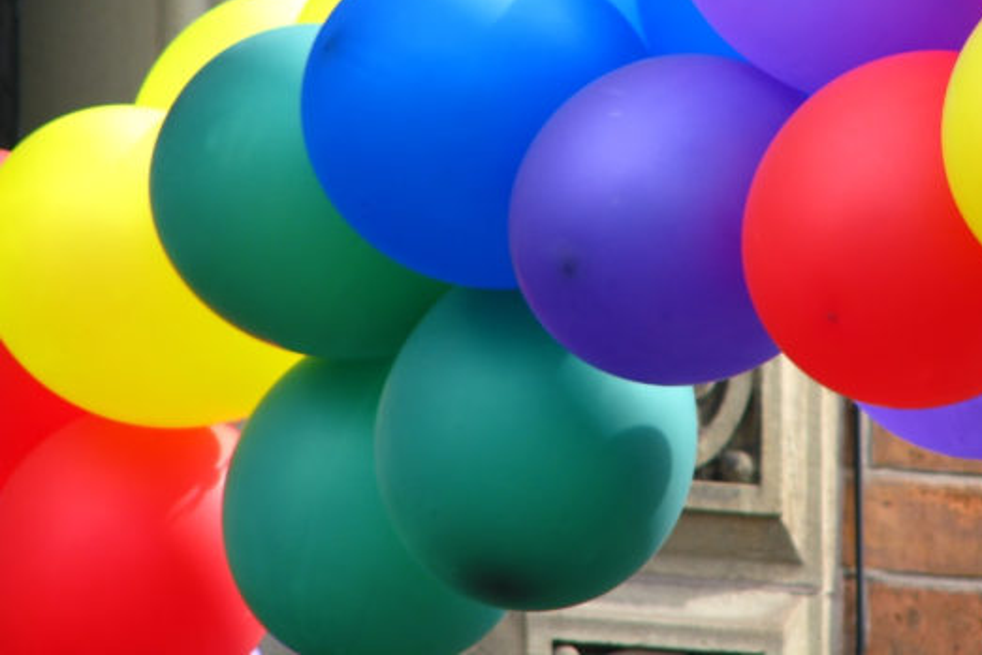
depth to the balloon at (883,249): 2.51 metres.
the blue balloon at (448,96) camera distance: 2.76 metres.
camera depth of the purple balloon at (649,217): 2.64 metres.
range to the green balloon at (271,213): 2.92 metres.
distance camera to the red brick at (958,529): 3.85 metres.
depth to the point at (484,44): 2.76 metres.
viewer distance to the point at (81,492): 3.15 metres.
